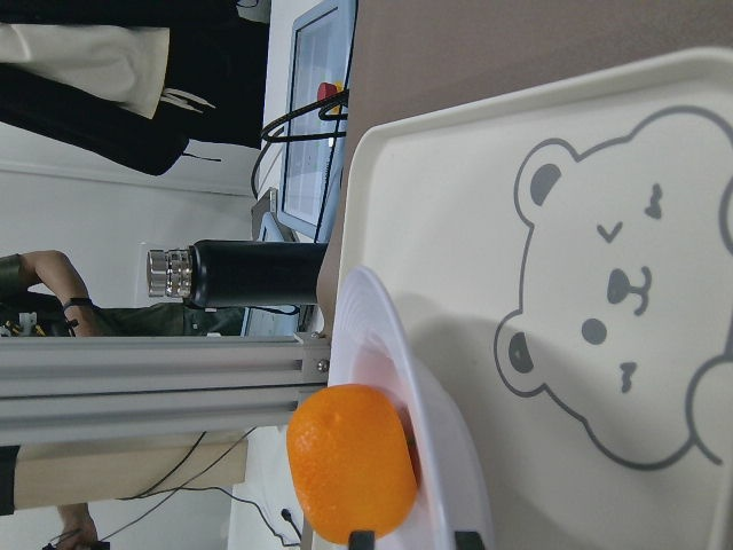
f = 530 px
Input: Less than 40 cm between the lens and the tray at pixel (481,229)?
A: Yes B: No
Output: A
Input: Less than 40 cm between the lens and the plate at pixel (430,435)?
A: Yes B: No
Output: A
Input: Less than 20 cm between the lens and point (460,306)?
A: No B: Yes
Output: A
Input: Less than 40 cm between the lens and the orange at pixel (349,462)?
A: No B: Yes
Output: B
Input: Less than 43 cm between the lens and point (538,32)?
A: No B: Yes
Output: B
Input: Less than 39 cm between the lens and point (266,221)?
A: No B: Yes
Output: A
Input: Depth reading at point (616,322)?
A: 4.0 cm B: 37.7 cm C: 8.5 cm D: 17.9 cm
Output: D
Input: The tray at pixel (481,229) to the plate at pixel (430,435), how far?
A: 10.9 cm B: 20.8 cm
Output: A
